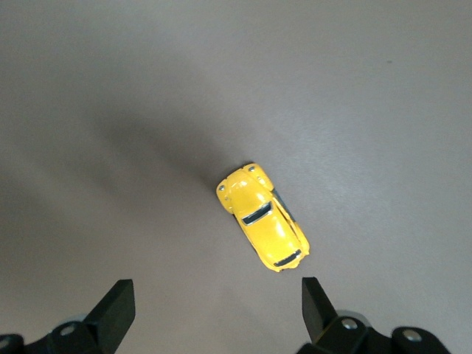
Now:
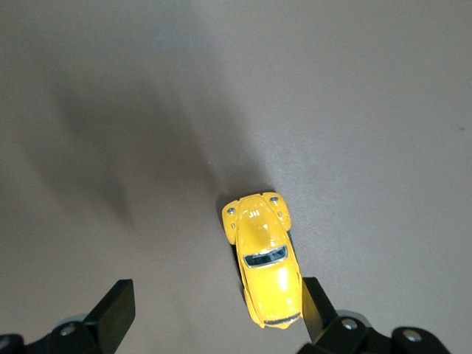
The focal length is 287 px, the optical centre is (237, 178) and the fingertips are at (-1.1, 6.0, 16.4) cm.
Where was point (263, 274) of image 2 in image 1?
[260, 227]
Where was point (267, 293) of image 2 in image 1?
[268, 242]
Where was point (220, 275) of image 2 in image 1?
[231, 241]
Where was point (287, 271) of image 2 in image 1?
[278, 219]
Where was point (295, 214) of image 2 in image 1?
[274, 175]
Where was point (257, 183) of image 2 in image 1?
[237, 160]
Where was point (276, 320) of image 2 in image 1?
[283, 261]
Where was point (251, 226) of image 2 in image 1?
[240, 195]
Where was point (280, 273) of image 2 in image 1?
[274, 223]
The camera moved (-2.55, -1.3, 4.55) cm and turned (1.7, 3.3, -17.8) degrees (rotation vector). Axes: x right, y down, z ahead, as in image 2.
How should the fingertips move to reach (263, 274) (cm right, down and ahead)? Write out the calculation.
Match in image 1: (260, 227)
Lens distortion: small
Without the rotation = (260, 227) rotated by (-1.7, -3.3, 17.8) degrees = (226, 238)
Disparity in x = 226 - 263 = -37 px
Pixels from centre = 226 - 237 = -11 px
Depth = (focal length * move right - pixels from centre * move ahead) / disparity = (287 * (-2.55) - (-11) * 4.55) / (-37) = (-731.85 - (-50.05)) / (-37) = -681.8 / (-37) = 18.4 cm
Right of the camera = (x - centre x) * depth / focal length = (263 - 237) * 18.4 / 287 = 1.7 cm
Down from the camera = (y - centre y) * depth / focal length = (274 - 178) * 18.4 / 287 = 6.2 cm
From the fingertips = (right, down, depth) - fingertips = (1.7, 6.2, 18.4) - (-1.1, 6.0, 16.4) = (2.8, 0.2, 2.0) cm
Would closing now pinch that exact spot? no
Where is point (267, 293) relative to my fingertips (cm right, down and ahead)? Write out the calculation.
Match in image 1: (268, 242)
Lens distortion: small
Without the rotation = (268, 242) rotated by (-1.7, -3.3, 17.8) degrees = (229, 255)
Disparity in x = 229 - 267 = -38 px
Pixels from centre = 229 - 237 = -8 px
Depth = (focal length * move right - pixels from centre * move ahead) / disparity = (287 * (-2.55) - (-8) * 4.55) / (-38) = (-731.85 - (-36.4)) / (-38) = -695.45 / (-38) = 18.3 cm
Right of the camera = (x - centre x) * depth / focal length = (267 - 237) * 18.3 / 287 = 1.9 cm
Down from the camera = (y - centre y) * depth / focal length = (293 - 178) * 18.3 / 287 = 7.3 cm
From the fingertips = (right, down, depth) - fingertips = (1.9, 7.3, 18.3) - (-1.1, 6.0, 16.4) = (3.0, 1.3, 1.9) cm
Would closing now pinch that exact spot? no
